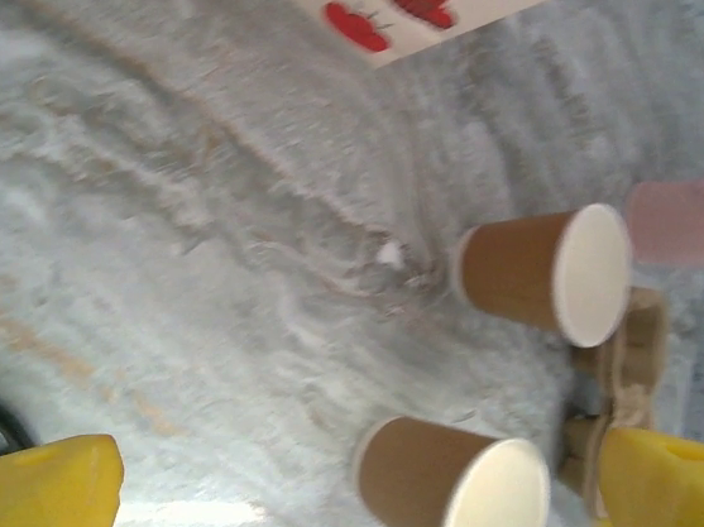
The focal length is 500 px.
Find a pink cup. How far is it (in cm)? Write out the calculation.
Pixel: (690, 223)
Endpoints: (686, 182), (686, 266)
Size in pixels = 266 − 182 = 84 px
Physical size ≈ 8.3 cm
Distance from the camera = focal length × physical size ÷ size in pixels = 500 × 8.3 ÷ 84 = 49.4 cm
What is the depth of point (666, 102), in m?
0.57
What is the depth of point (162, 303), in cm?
23.7
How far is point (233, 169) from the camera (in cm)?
25.4
